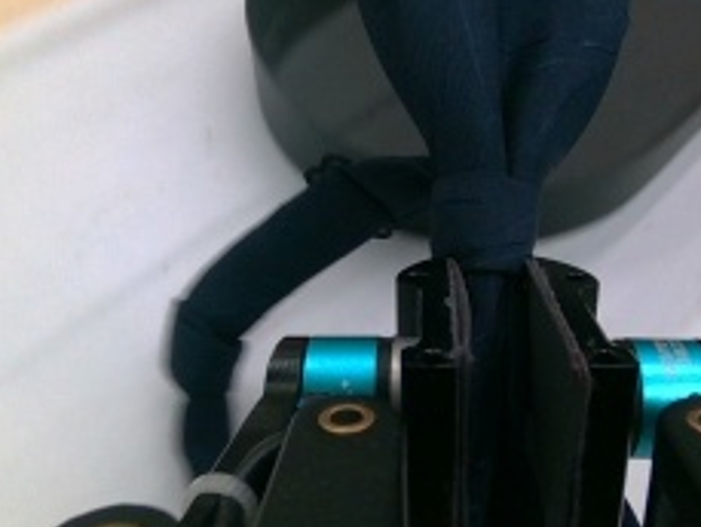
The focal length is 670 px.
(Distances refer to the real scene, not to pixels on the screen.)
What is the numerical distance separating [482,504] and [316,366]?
27mm

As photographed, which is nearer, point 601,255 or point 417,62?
point 417,62

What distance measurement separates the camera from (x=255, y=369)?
0.600 ft

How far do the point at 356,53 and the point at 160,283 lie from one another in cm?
11.1

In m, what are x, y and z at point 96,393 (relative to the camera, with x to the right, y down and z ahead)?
(-0.066, 0.034, 0.181)

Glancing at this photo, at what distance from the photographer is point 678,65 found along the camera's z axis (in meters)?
0.244

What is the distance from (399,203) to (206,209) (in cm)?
12.5

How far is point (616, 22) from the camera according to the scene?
0.091m

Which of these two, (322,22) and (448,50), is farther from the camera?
(322,22)

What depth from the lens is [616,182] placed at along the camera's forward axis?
0.613 feet

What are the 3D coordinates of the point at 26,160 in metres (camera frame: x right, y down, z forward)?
(-0.101, -0.032, 0.223)

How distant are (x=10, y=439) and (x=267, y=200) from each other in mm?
95

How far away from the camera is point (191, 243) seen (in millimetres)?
205

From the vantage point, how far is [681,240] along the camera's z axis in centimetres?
20.2

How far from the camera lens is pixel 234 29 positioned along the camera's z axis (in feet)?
0.843

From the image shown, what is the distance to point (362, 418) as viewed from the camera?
2.77 inches

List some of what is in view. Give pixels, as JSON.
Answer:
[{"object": "bow tie", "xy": [497, 87]}]

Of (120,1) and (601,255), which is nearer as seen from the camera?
(601,255)
